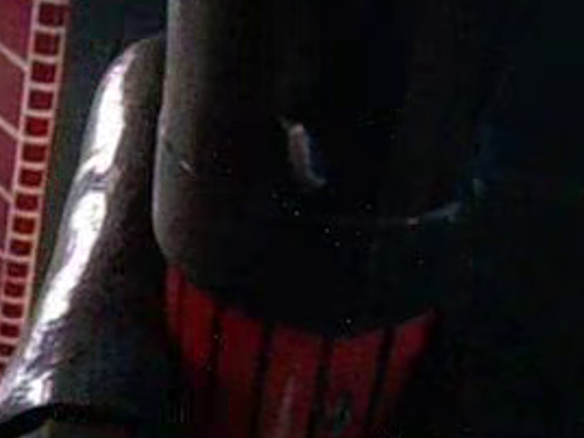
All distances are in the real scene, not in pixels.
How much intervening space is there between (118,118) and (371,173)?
3.5cm

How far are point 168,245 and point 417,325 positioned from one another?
1.9cm

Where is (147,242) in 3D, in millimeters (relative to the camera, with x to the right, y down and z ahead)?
(-12, 2, 71)

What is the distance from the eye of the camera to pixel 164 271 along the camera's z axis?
2.74 inches

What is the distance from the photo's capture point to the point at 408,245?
60 millimetres

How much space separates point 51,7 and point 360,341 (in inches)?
20.83

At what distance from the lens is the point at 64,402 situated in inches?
2.29

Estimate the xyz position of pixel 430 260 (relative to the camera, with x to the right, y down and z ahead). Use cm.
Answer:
(0.9, 0.3, 6.1)

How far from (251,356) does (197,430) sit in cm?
1.0

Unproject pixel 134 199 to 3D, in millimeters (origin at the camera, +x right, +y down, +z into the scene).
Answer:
(-13, -2, 74)

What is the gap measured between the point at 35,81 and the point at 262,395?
1.781ft

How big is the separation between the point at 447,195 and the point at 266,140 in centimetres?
1.3

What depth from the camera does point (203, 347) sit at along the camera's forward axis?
0.211ft

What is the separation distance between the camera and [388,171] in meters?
0.057

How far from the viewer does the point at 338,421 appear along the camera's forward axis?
66 mm

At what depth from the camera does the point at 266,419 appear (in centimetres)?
6.5

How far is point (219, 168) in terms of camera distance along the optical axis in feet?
0.190

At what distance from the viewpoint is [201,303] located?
2.46 inches
